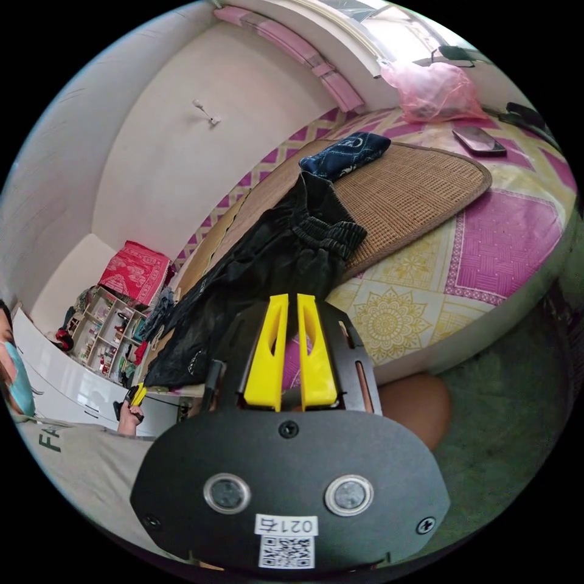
Estimate how far from the lens point x=348, y=247 is. (in metres)
0.33m

Estimate how far from the lens point x=234, y=185 is. (in metres)
2.57m

Estimate how far from the lens point x=166, y=184 is. (in metres)
2.27m

